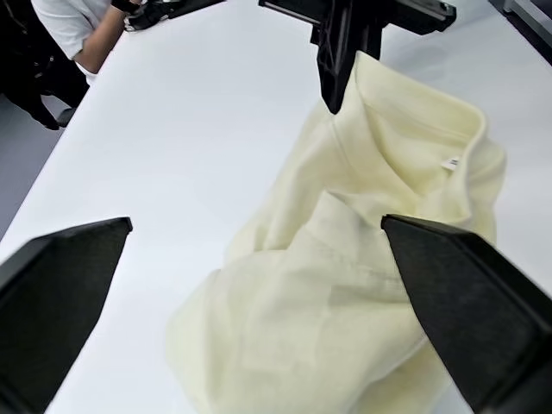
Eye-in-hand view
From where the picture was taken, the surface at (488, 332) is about 5.4 centimetres away.
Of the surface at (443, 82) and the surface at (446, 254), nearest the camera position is the surface at (446, 254).
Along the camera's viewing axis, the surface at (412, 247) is 8.0 centimetres out.
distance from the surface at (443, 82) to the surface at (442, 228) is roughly 25.6 centimetres
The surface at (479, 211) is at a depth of 16.6 centimetres.
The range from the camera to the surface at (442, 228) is 7.2 centimetres.
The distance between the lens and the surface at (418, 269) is 7.8 centimetres.
